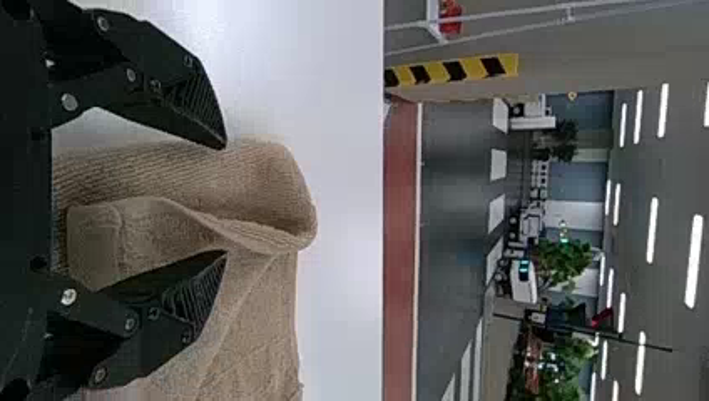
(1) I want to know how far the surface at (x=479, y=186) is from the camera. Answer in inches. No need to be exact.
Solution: 210 inches from the camera.
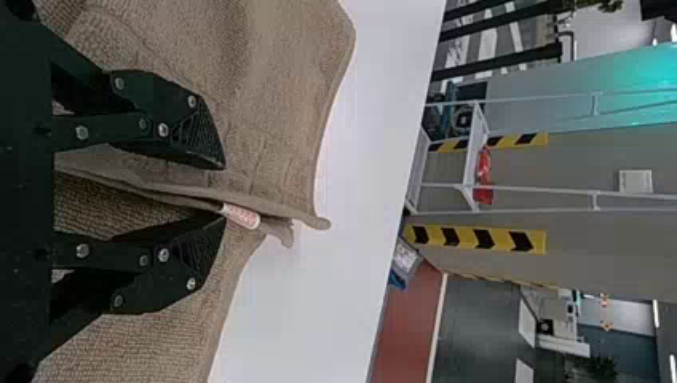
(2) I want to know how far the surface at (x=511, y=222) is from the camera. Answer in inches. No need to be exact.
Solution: 73 inches from the camera.
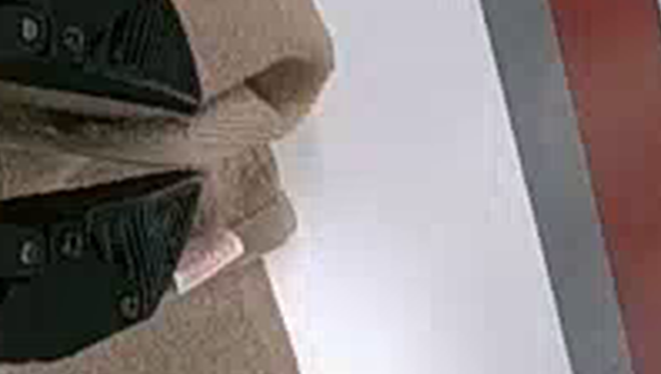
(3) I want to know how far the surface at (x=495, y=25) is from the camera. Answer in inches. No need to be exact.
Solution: 74 inches from the camera.
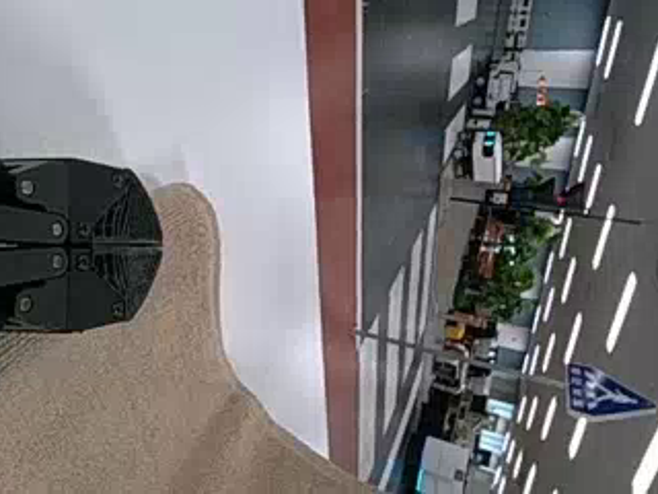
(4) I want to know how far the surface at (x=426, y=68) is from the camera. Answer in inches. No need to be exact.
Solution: 169 inches from the camera.
